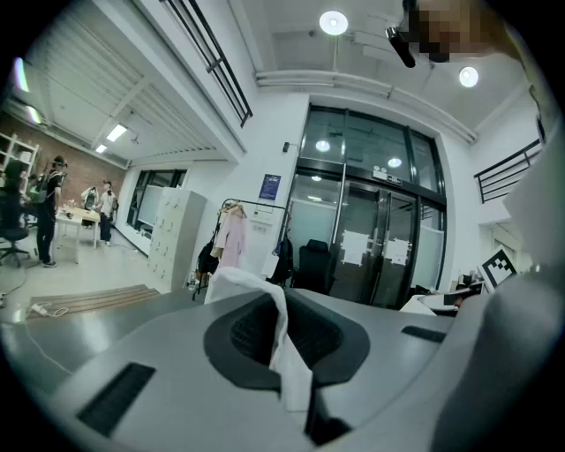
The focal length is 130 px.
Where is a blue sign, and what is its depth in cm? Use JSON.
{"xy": [270, 186], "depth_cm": 224.9}
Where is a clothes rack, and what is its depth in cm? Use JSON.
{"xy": [254, 203], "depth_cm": 213.1}
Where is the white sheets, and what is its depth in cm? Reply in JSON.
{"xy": [354, 248], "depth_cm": 219.8}
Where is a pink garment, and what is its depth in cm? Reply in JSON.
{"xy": [230, 243], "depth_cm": 172.3}
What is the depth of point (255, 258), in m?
2.160
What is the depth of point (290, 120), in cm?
239.3
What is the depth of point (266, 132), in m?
2.444
